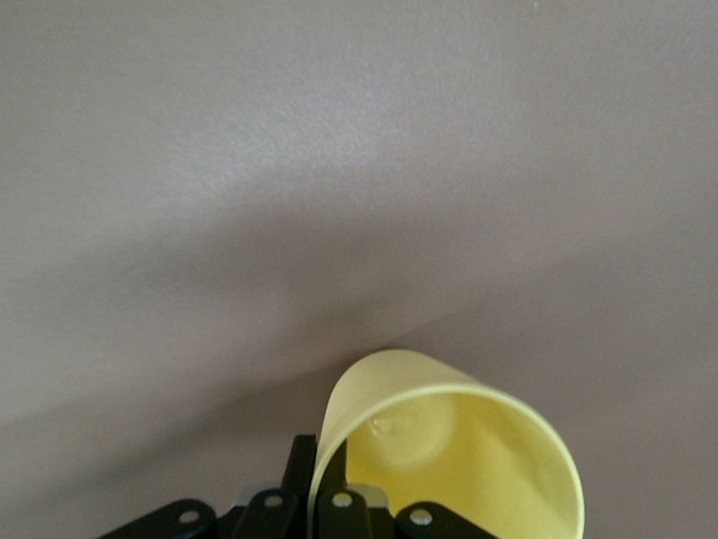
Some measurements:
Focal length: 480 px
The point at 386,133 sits 19 centimetres from the camera.
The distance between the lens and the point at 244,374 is 20 centimetres.
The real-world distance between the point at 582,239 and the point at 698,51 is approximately 9 centimetres.
